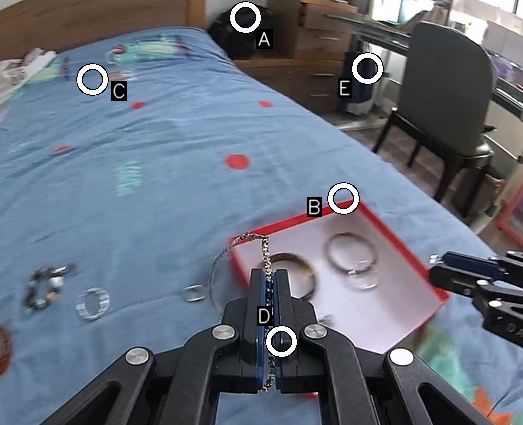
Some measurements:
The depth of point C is 833 mm.
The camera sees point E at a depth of 1461 mm.
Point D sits 75 mm from the camera.
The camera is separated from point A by 1316 mm.
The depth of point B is 436 mm.
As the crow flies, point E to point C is 1508 mm.
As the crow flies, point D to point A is 1706 mm.
